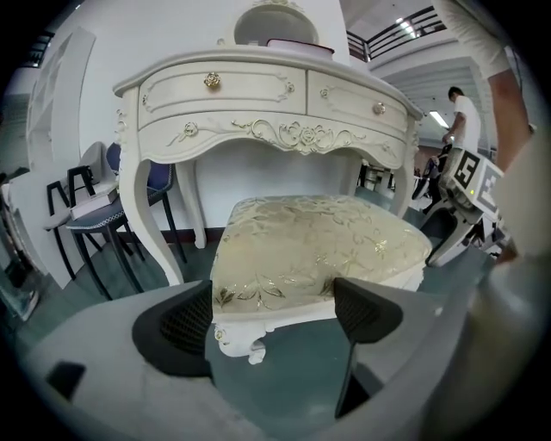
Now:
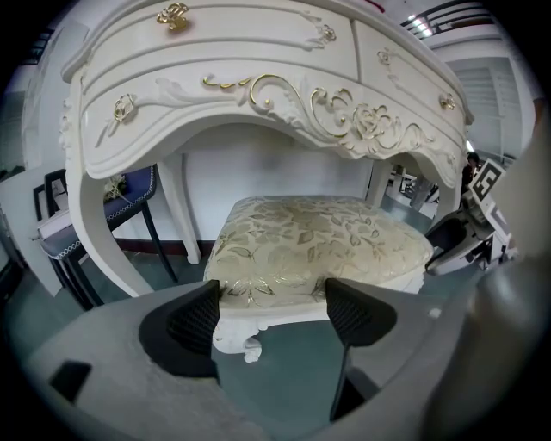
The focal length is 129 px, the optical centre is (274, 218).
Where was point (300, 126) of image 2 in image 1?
[274, 142]
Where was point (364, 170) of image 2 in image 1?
[339, 166]
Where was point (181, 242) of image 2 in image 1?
[191, 230]
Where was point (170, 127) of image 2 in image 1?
[216, 142]
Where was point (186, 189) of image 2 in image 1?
[196, 184]
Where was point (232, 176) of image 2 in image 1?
[234, 173]
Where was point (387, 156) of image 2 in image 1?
[326, 152]
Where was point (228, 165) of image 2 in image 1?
[230, 165]
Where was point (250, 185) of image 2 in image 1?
[247, 180]
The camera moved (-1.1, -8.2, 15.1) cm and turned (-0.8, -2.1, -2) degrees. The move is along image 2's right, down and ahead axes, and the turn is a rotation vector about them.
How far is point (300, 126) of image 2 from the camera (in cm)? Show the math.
Same point in image 1: (274, 142)
Lens distortion: too large to triangulate
Estimated depth ≈ 11.1 cm
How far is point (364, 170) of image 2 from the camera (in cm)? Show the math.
Same point in image 1: (339, 166)
Lens distortion: too large to triangulate
Estimated depth ≈ 55.7 cm
